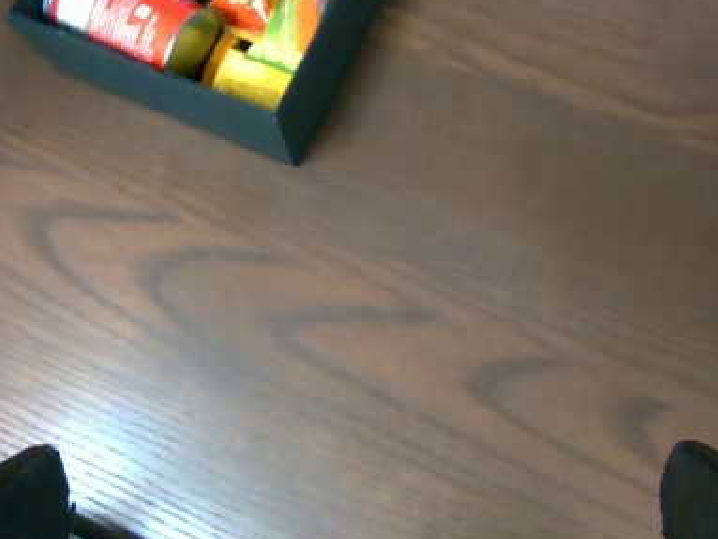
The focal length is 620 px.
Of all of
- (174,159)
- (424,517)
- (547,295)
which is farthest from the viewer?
(174,159)

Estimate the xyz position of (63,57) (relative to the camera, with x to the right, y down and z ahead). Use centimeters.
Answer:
(-20.4, -14.6, 41.9)

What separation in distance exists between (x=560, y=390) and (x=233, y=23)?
338 mm

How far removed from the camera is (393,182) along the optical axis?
1.422ft

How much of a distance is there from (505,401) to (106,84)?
35.6 centimetres

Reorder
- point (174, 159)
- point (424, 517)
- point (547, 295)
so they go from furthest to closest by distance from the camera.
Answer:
point (174, 159), point (547, 295), point (424, 517)

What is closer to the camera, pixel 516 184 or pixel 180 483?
pixel 180 483

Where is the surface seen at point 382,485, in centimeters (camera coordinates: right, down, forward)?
(1.5, 13.6, 38.8)

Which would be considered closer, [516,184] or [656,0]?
[516,184]

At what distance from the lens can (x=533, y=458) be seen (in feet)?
1.275

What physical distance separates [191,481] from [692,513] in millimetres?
359

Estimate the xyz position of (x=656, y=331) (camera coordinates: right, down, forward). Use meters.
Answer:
(0.196, 0.041, 0.404)

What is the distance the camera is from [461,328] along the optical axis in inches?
16.10

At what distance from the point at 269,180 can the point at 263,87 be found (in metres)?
0.064

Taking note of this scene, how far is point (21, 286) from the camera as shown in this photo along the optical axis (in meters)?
0.425

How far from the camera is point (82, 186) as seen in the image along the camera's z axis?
0.440 m

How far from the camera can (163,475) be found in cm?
39.4

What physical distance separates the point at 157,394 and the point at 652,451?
32.1 centimetres

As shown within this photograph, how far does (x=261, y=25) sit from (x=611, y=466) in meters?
0.375

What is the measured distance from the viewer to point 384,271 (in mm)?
419

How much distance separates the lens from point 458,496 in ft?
1.264

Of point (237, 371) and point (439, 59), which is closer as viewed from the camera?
point (237, 371)

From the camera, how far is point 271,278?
0.420 metres
